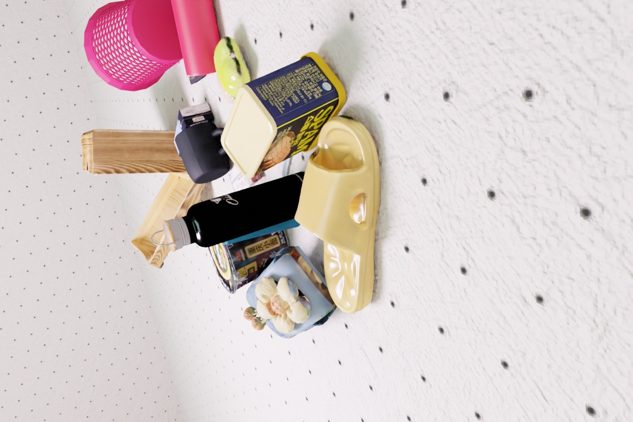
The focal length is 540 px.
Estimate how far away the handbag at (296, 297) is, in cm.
81.5
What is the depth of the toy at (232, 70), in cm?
84.6
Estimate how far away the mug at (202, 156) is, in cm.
102.4
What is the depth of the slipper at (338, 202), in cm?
64.9
